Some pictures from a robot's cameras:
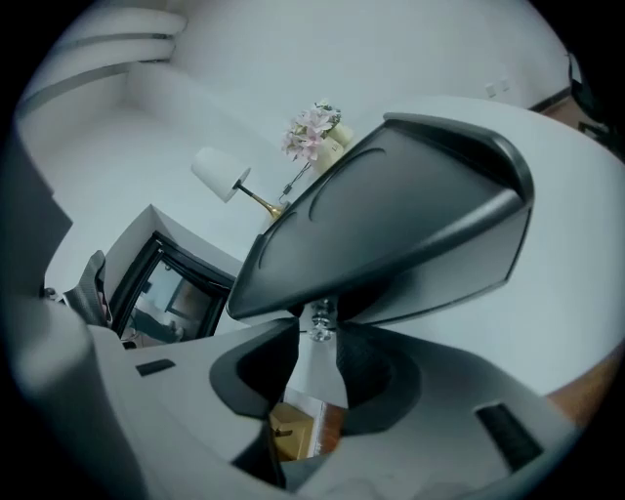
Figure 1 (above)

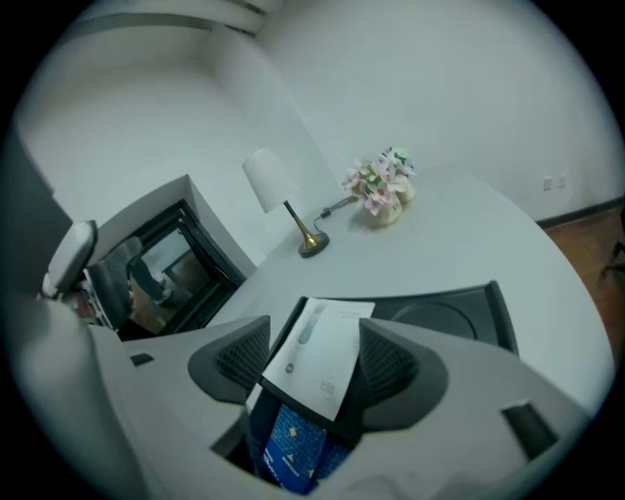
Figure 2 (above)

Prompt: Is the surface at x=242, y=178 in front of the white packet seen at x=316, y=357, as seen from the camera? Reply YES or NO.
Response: NO

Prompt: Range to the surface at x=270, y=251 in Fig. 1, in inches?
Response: ~6 inches

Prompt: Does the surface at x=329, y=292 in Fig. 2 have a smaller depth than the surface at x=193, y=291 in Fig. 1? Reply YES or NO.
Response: YES

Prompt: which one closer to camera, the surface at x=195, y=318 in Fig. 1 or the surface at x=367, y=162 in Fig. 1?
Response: the surface at x=367, y=162 in Fig. 1

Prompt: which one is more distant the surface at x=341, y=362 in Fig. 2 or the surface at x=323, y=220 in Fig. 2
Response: the surface at x=323, y=220 in Fig. 2

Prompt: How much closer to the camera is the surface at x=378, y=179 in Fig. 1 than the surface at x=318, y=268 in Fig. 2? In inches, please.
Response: 13 inches

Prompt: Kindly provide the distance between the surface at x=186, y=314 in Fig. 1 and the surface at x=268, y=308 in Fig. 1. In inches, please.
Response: ~67 inches

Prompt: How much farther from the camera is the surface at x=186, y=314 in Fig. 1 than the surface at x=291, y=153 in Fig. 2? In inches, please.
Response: 8 inches

